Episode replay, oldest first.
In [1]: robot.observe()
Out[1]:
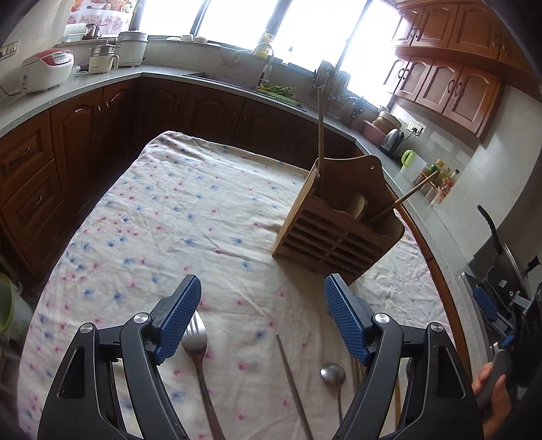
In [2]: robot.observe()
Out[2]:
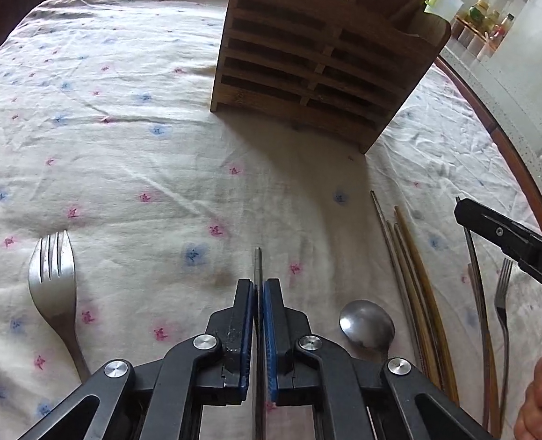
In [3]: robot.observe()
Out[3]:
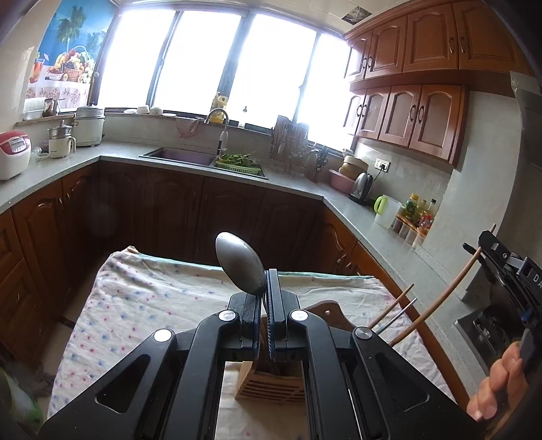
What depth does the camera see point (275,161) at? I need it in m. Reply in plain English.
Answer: The distance between the lens and point (275,161) is 1.499 m.
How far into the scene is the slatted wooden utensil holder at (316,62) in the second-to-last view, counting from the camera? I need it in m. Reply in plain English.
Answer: The depth at the slatted wooden utensil holder at (316,62) in the second-to-last view is 0.174 m.
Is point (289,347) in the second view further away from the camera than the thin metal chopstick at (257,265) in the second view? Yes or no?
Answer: no
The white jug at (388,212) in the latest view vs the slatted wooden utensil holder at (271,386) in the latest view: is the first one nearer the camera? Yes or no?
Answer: no
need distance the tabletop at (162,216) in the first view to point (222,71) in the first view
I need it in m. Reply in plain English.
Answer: The vector from the tabletop at (162,216) in the first view to point (222,71) in the first view has a length of 1.594 m.
